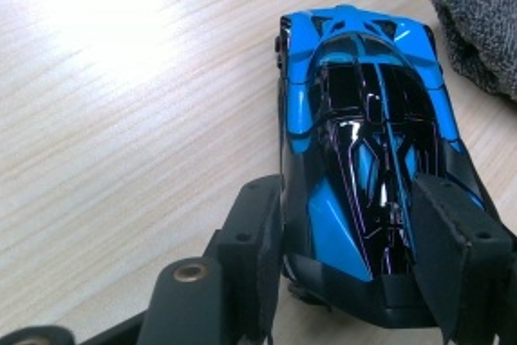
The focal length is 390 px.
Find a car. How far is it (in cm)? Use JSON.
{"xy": [369, 130], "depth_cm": 10.8}
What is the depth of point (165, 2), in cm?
20.3
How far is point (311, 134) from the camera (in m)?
0.112
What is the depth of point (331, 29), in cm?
16.2
